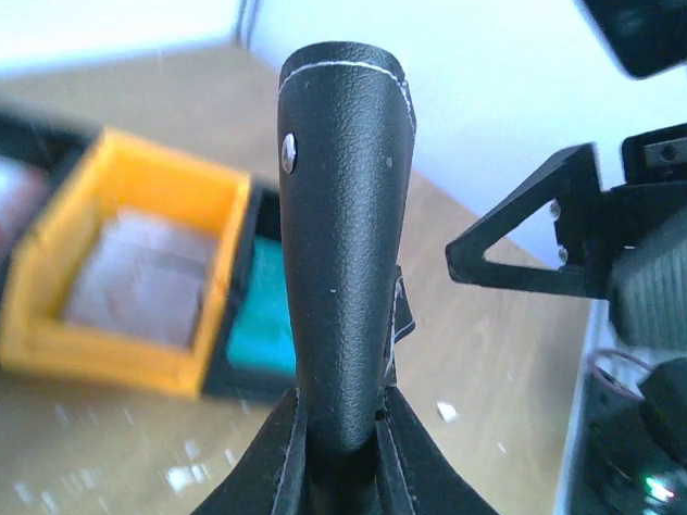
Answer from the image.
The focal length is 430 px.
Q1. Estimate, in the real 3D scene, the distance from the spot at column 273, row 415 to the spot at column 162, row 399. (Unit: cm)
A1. 26.2

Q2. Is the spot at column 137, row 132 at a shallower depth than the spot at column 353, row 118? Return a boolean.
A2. False

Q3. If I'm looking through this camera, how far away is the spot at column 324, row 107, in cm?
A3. 6.7

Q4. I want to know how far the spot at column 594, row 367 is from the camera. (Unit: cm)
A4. 50.5

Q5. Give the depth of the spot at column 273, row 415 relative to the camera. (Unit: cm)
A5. 7.5

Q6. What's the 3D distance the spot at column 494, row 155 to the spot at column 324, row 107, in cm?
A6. 62.1

